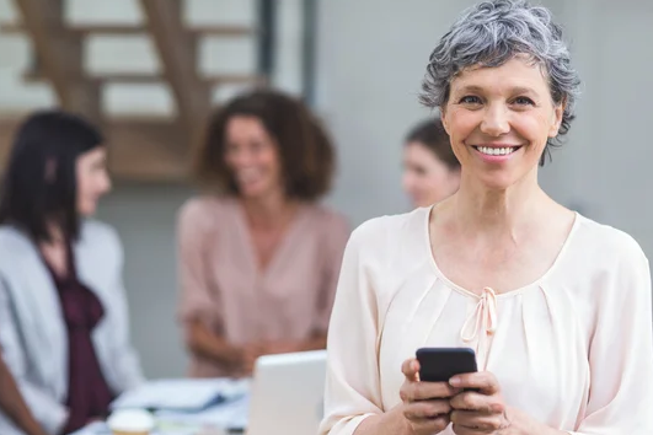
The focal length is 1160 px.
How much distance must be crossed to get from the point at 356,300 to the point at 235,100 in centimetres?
230

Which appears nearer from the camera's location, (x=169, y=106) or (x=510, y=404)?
(x=510, y=404)

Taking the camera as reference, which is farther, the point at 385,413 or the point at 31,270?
the point at 31,270

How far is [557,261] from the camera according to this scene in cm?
172

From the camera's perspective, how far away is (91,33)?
4820mm

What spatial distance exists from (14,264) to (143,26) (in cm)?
159

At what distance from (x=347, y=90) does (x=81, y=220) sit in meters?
1.87

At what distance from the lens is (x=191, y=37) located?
4870 millimetres

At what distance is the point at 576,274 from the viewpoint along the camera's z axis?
1711 mm

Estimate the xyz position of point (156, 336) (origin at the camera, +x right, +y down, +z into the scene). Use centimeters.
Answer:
(-79, 55, 541)

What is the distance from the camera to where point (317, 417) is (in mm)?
2476

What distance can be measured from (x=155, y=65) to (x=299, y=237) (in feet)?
6.74

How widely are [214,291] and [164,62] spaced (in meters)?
1.22

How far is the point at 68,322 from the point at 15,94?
2557 mm

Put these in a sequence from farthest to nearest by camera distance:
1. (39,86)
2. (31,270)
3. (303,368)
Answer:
(39,86)
(31,270)
(303,368)

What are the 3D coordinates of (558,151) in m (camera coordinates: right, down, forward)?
(1.04, -0.30, 5.20)

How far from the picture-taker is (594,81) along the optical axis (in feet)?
17.5

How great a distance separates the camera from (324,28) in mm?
5180

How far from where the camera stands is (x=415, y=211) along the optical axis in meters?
1.88

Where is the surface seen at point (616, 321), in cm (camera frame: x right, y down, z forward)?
(42, 15, 169)

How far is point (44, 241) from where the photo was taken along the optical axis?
3421mm

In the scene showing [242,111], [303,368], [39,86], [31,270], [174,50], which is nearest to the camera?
[303,368]

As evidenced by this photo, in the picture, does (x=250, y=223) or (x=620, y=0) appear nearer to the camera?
(x=250, y=223)
